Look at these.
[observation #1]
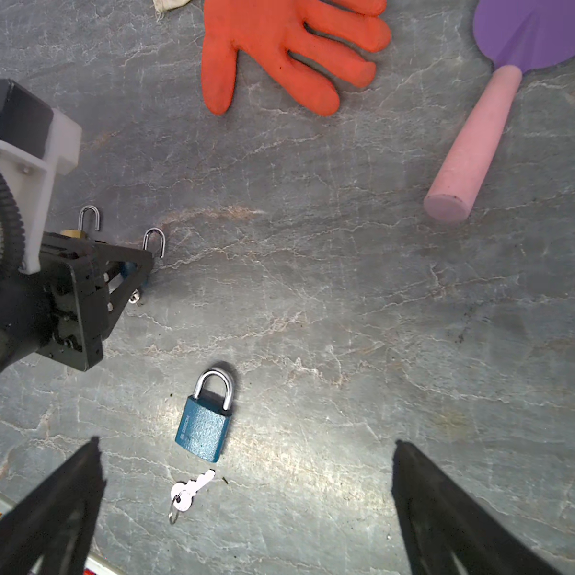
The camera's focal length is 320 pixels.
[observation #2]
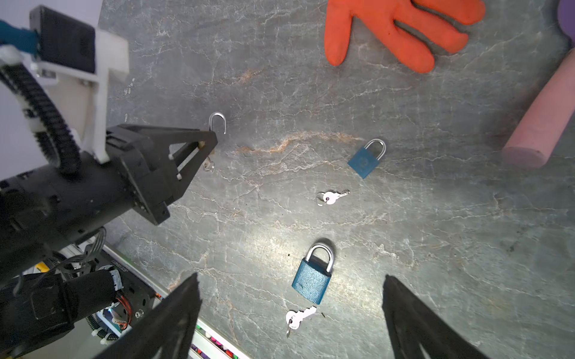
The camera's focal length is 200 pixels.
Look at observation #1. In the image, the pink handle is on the right.
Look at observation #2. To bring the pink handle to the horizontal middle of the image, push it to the left.
